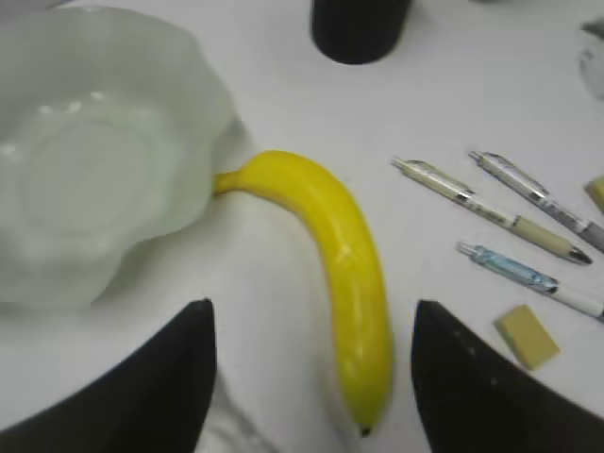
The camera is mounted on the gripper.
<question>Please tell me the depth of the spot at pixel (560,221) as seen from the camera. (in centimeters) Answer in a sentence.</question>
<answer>The spot at pixel (560,221) sits 31.9 centimeters from the camera.</answer>
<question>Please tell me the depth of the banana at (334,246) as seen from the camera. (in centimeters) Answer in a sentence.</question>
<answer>The banana at (334,246) sits 27.5 centimeters from the camera.</answer>
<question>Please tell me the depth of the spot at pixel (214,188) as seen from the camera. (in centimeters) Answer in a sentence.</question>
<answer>The spot at pixel (214,188) sits 32.3 centimeters from the camera.</answer>
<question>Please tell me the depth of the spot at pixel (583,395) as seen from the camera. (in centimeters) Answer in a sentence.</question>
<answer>The spot at pixel (583,395) sits 27.6 centimeters from the camera.</answer>
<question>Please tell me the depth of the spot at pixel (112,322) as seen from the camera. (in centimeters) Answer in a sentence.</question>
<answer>The spot at pixel (112,322) sits 29.1 centimeters from the camera.</answer>
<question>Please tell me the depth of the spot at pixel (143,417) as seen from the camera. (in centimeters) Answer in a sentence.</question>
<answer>The spot at pixel (143,417) sits 7.4 centimeters from the camera.</answer>
